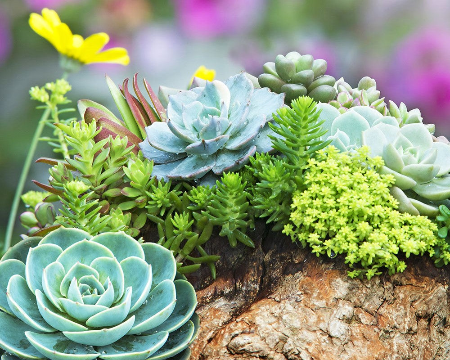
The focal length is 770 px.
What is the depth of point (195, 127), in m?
0.425
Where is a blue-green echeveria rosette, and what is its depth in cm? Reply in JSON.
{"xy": [211, 128], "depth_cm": 41.7}
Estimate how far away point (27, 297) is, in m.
0.375
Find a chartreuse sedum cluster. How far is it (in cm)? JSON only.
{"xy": [356, 214], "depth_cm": 40.1}
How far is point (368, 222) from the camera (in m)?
0.405
